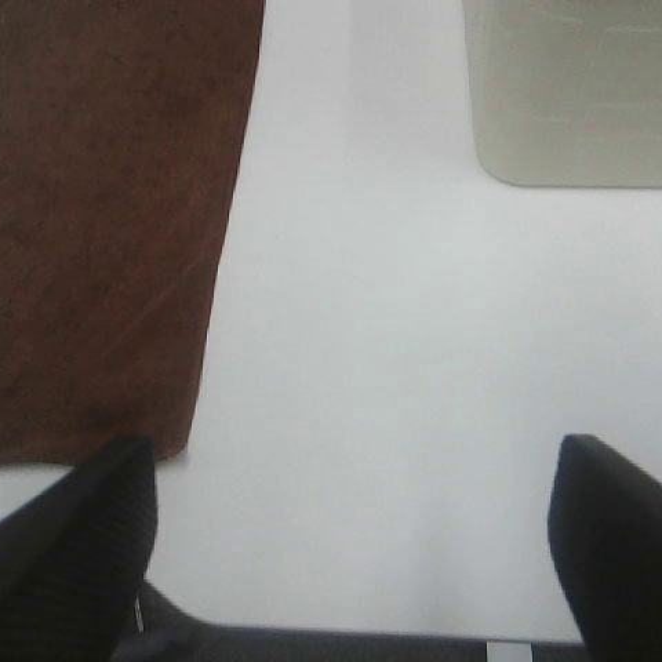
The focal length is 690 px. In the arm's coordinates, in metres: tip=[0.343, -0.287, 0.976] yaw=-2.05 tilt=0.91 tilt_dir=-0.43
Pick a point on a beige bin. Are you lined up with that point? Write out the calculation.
Beige bin: pixel (596, 93)
Going straight down, the gripper lands at: (369, 635)
Offset right in the image ≈ 0.130 m
Offset up in the image ≈ 0.261 m
Image right, in the arm's axes = (cos(yaw), sin(yaw)) = (cos(-2.05), sin(-2.05)) = (-0.461, -0.887)
Image up, in the arm's axes = (-sin(yaw), cos(yaw)) = (0.887, -0.461)
Move = offset right * image right + offset up * image up = 0.130 * (-0.461, -0.887) + 0.261 * (0.887, -0.461) = (0.172, -0.236) m
Goal = tip + move = (0.343, -0.287) + (0.172, -0.236) = (0.515, -0.523) m
Length of the move = sqrt(0.172^2 + (-0.236)^2) = 0.292 m
Lined up (within 0.02 m)? 0.292 >= 0.02, so no
